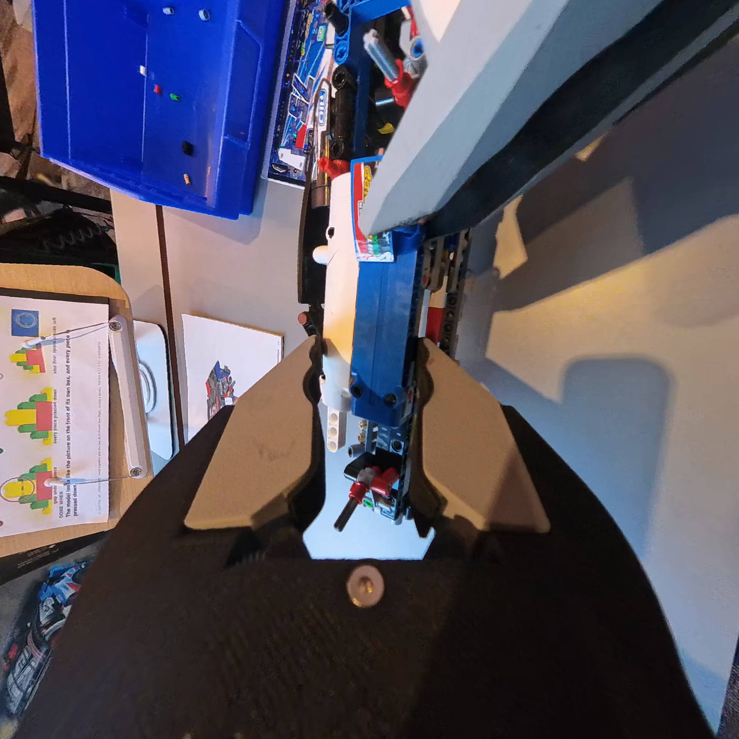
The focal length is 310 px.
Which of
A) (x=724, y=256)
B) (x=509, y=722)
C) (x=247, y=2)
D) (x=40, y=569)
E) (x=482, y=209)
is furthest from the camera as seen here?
(x=40, y=569)

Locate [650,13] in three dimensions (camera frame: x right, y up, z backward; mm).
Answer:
(62, 79, -68)

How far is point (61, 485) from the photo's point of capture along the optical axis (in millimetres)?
381

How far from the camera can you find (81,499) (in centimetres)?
39.5

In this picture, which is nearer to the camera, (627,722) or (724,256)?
(627,722)

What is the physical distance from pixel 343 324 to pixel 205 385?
0.36 meters

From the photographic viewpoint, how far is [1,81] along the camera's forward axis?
43.28 inches

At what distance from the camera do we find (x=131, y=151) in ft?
1.40

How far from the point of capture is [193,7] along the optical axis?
1.094 ft

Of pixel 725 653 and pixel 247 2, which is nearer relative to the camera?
pixel 725 653

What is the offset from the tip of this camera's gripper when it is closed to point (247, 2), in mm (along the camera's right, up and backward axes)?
(-92, 264, -83)

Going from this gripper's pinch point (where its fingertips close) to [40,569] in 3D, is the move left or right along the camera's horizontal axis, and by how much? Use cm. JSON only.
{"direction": "left", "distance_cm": 42.4}

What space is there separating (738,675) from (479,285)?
25.3cm

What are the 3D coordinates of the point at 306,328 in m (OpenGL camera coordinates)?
(-0.032, 0.021, -0.156)

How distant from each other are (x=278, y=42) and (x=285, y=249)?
0.18 m

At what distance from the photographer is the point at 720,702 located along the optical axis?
0.550ft

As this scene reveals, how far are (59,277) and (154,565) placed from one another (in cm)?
48.7

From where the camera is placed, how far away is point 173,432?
0.50 metres

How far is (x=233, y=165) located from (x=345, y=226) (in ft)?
0.76

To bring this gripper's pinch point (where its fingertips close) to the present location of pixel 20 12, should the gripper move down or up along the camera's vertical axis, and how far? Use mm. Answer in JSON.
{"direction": "up", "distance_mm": 452}

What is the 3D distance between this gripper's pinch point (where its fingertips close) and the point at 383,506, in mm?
89

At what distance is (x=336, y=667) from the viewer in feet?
0.14

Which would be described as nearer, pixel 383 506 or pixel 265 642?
pixel 265 642

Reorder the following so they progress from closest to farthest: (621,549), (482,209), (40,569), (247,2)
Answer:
(621,549)
(482,209)
(247,2)
(40,569)

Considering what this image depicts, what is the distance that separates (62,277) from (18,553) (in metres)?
0.34

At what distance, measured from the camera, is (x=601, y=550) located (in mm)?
58

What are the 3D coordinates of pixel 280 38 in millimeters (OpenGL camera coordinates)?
(-79, 295, -277)
